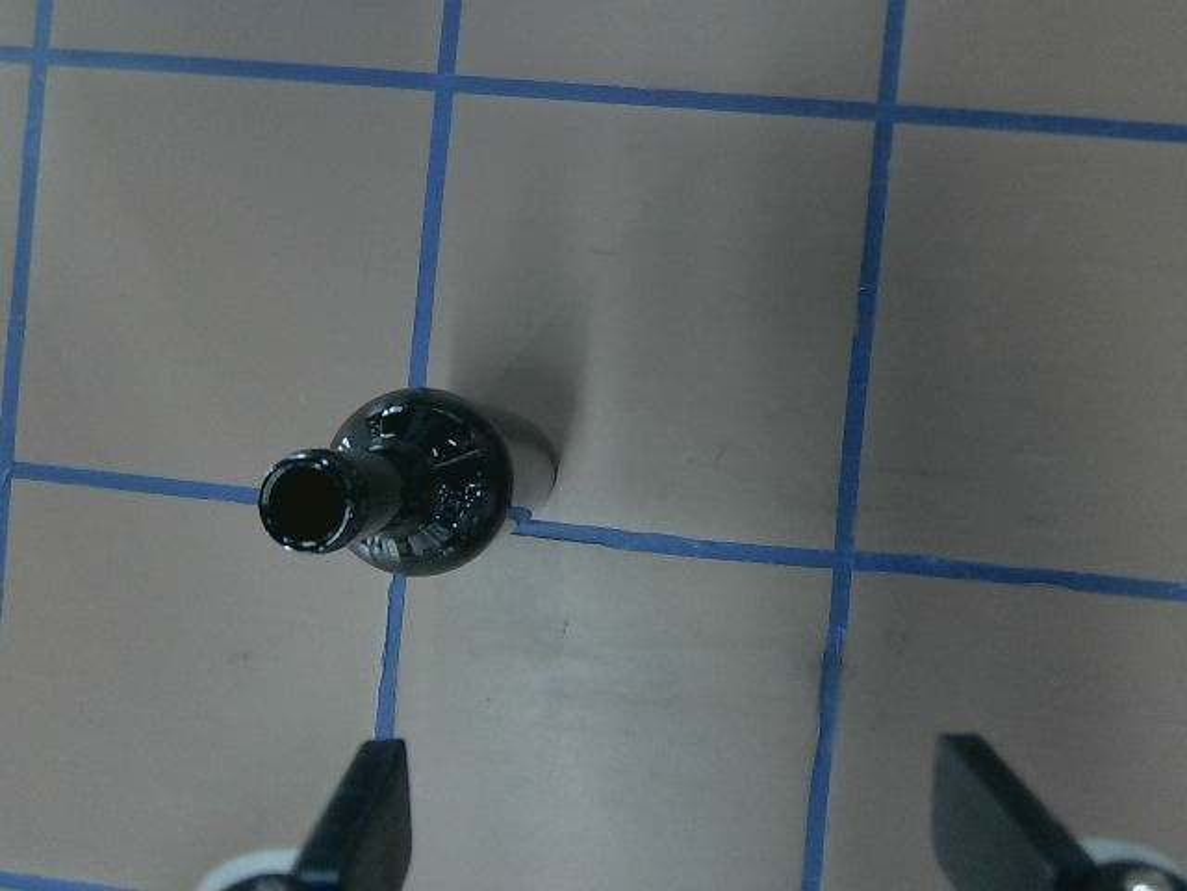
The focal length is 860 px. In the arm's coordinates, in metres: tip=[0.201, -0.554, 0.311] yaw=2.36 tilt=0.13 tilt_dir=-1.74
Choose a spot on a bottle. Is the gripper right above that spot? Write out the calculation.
Bottle: at (414, 487)
Going straight down, the gripper lands at: (663, 553)
Offset right in the picture ≈ -0.081 m
Offset up in the picture ≈ 0.045 m
Picture right, in the arm's axes = (cos(yaw), sin(yaw)) = (cos(2.36), sin(2.36)) = (-0.710, 0.704)
Picture up, in the arm's axes = (-sin(yaw), cos(yaw)) = (-0.704, -0.710)
Move = offset right × picture right + offset up × picture up = -0.081 × (-0.710, 0.704) + 0.045 × (-0.704, -0.710) = (0.026, -0.089) m
Goal = tip + move = (0.201, -0.554) + (0.026, -0.089) = (0.227, -0.643) m
Distance to move = √(0.026² + (-0.089)²) = 0.093 m
Lined up (within 0.02 m)? 0.093 ≥ 0.02, so no
